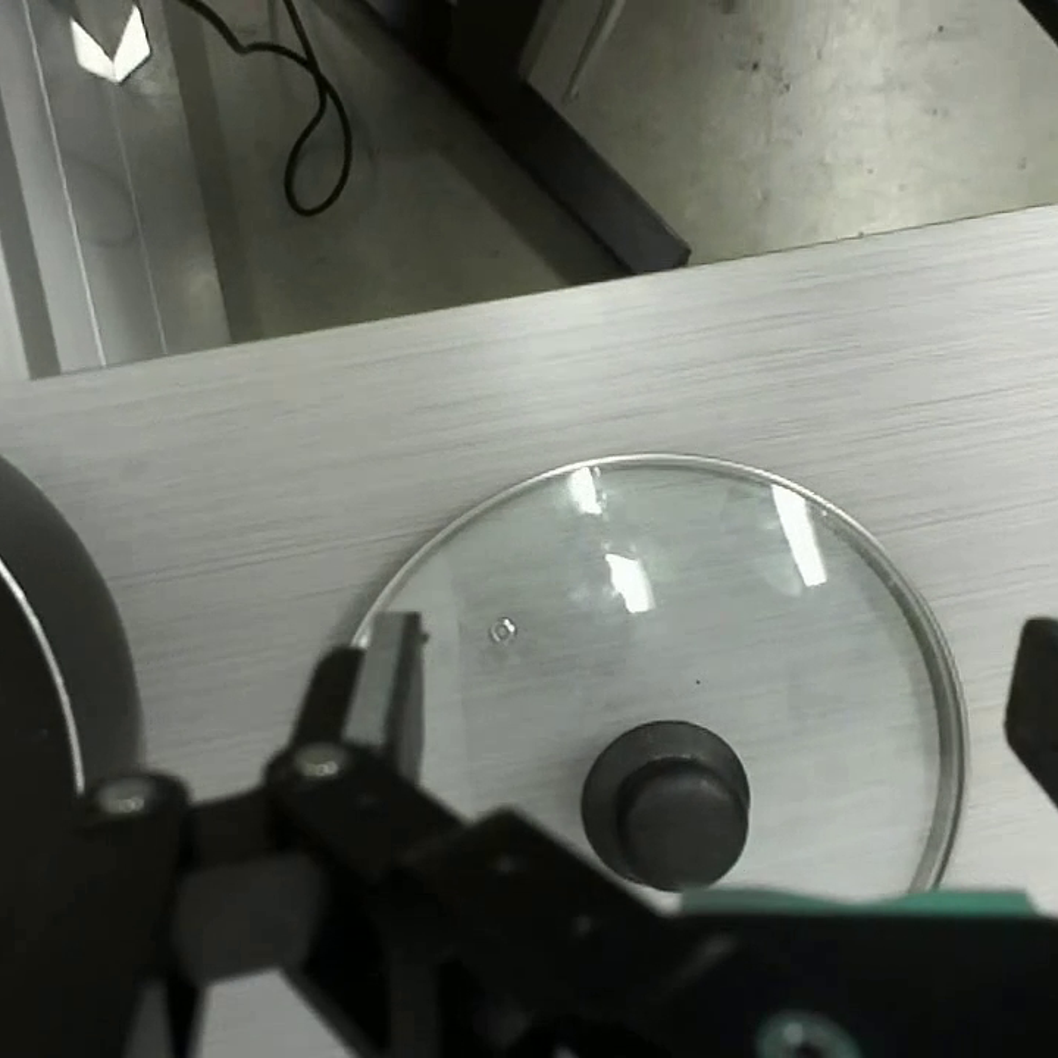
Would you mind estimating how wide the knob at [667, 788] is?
~5.7 cm
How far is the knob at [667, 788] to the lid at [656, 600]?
~7.8 cm
